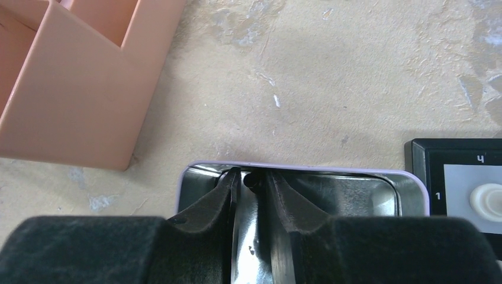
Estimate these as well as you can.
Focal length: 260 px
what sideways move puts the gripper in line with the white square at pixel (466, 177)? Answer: right: 10.8 cm
